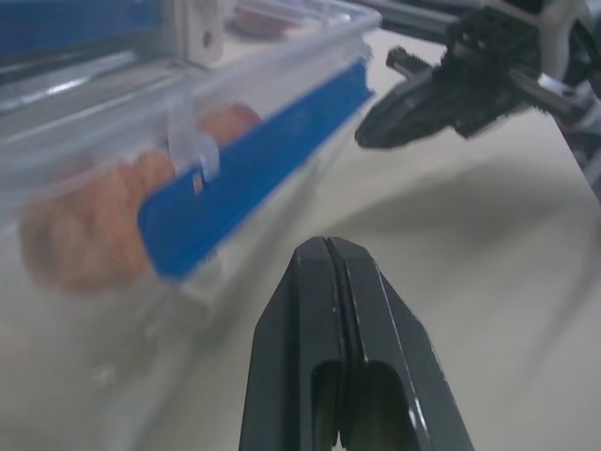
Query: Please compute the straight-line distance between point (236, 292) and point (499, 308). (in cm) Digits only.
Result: 12.4
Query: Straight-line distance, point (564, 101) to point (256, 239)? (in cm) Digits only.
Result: 16.8
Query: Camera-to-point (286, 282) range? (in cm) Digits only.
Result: 7.4
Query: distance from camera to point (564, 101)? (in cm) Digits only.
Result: 18.1
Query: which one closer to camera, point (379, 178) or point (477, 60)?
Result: point (477, 60)
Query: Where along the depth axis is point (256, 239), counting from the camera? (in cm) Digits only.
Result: 19.1
